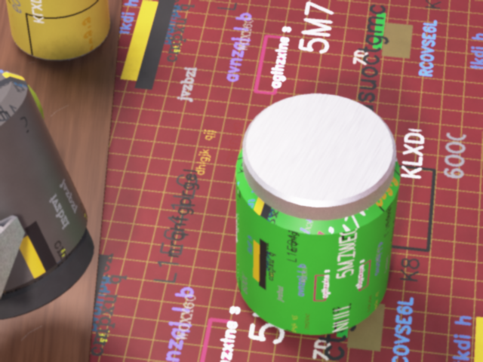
**how far away is the spot at pixel (480, 201) from the camera in this shot
In centimetres, please. Number only.**
89.0

**From the camera, how far is the jar @ (315, 213) (centimetres)? Number only.**
74.4

**Find the distance between the spot at pixel (130, 206) and the camera. In centimetres, please. Number only.**
88.7

**Can you see whether the spot at pixel (43, 100) or the spot at pixel (77, 225) is farther from the camera?**
spot at pixel (43, 100)

**How far into the scene is the spot at pixel (73, 26), counting from the camera (centimetres)? Number only.**
94.3

**Distance of the spot at pixel (210, 234) from the lens (centimetres)? Number only.**
87.2

**Say how far the spot at pixel (77, 225) is from the jar @ (315, 213). In centimetres, please. Number only.**
12.2

